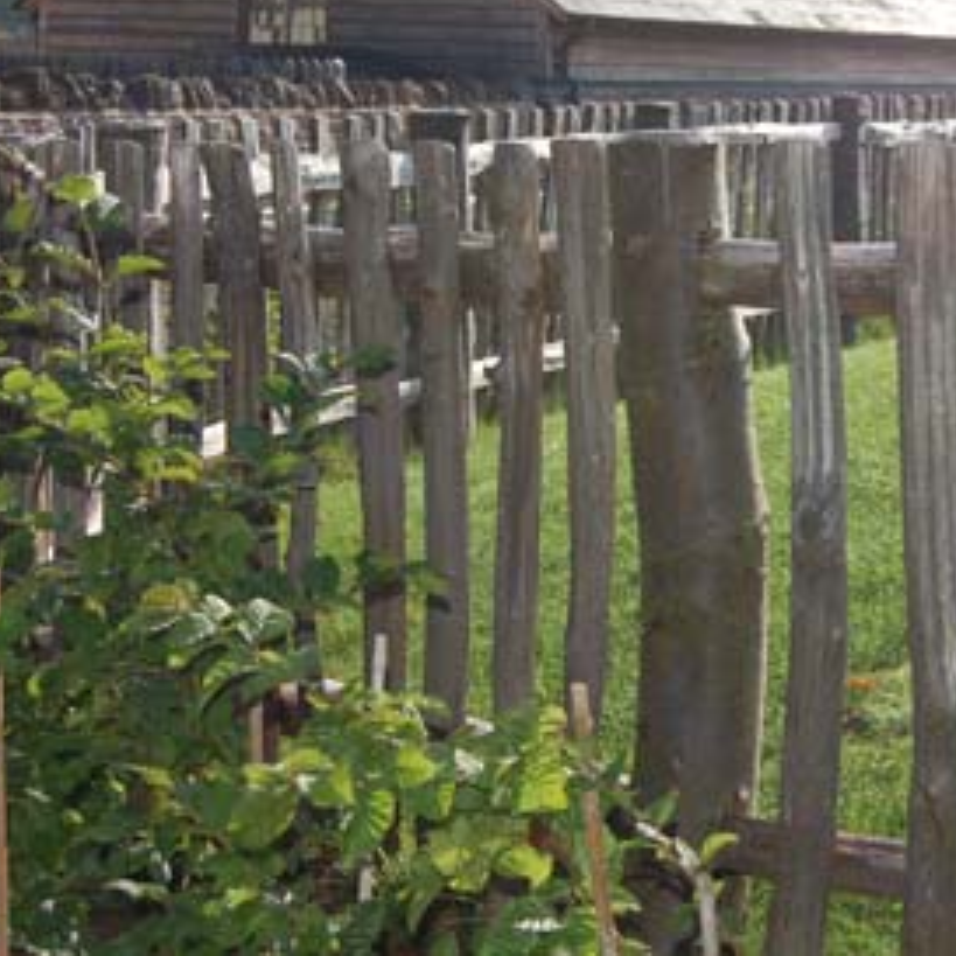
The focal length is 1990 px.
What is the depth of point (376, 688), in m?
2.811
